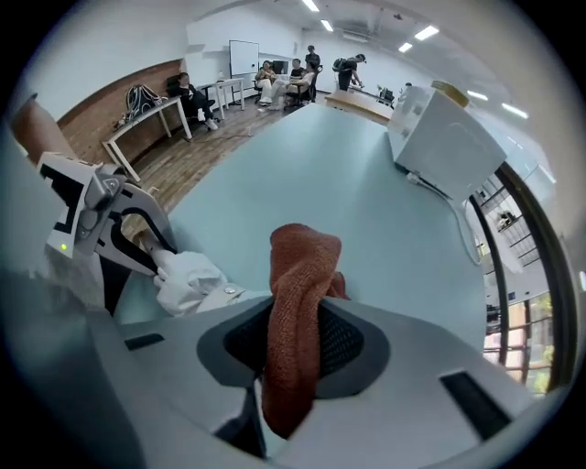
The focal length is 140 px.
the spot at 258,119 depth value	227.9 centimetres
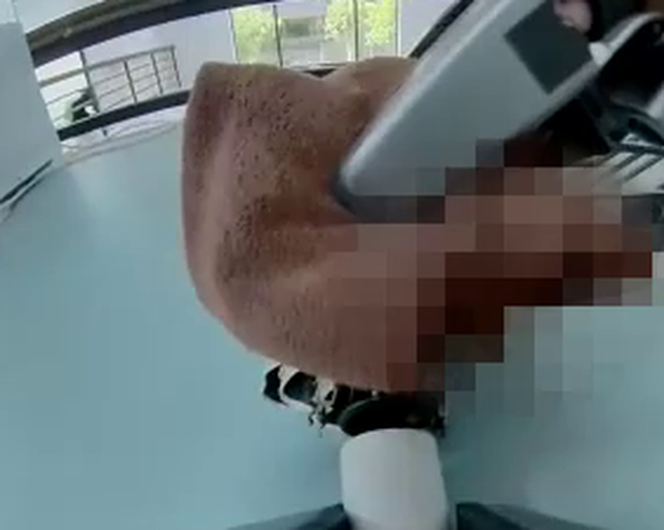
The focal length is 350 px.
the white umbrella handle @ 408,500 depth value	6.8 centimetres
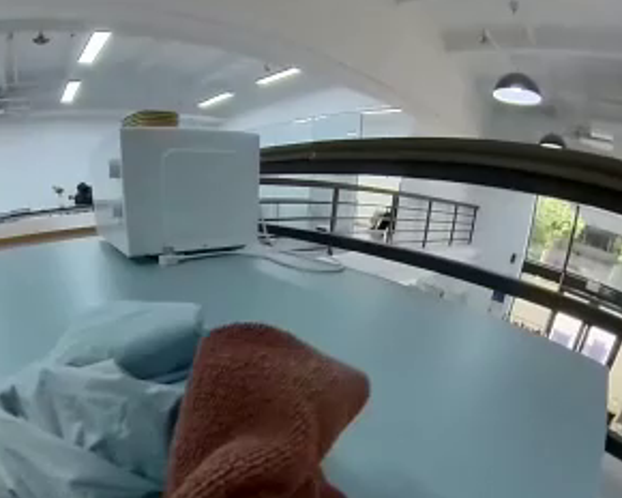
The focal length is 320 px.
the canopy @ 20,438 depth value	6.9 centimetres
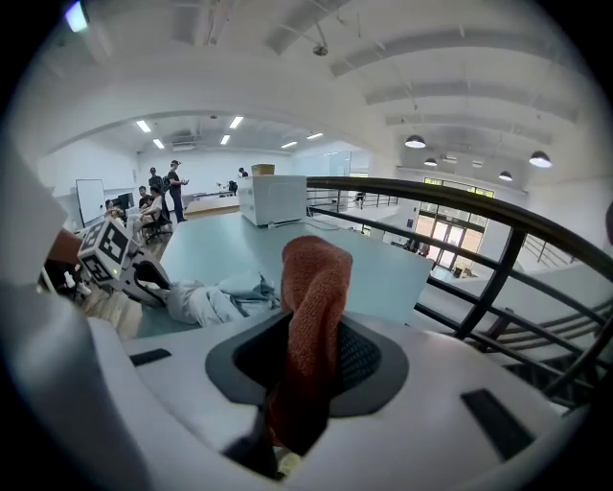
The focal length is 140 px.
the white box-shaped appliance @ 272,199 depth value	67.7 centimetres
